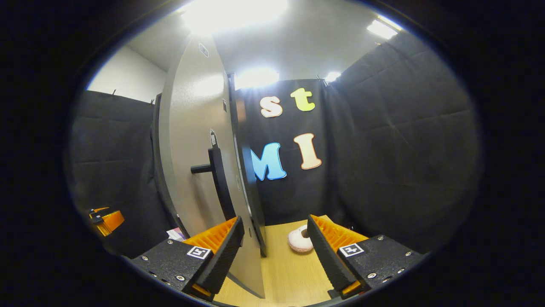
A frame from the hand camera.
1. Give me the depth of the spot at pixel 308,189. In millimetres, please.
854 millimetres
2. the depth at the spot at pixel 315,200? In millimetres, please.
838 millimetres
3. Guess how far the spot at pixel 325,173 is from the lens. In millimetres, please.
884 millimetres
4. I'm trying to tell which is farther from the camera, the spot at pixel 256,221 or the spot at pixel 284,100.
The spot at pixel 284,100
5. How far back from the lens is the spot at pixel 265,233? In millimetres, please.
648 millimetres
